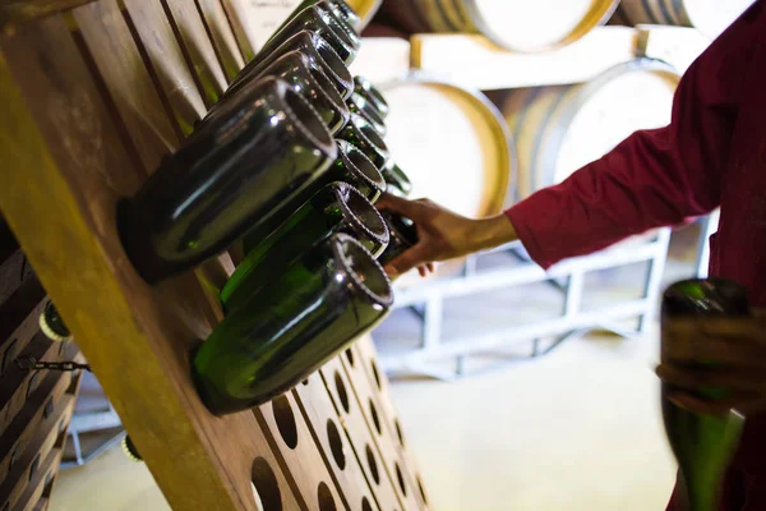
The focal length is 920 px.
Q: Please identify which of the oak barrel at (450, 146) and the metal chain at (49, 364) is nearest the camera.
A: metal chain
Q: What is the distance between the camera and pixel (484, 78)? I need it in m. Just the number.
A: 2.61
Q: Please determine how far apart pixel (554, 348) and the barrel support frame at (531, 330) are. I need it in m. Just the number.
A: 0.24
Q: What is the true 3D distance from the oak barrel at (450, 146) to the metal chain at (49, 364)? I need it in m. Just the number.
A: 1.55
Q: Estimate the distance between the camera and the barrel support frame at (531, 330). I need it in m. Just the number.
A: 3.22
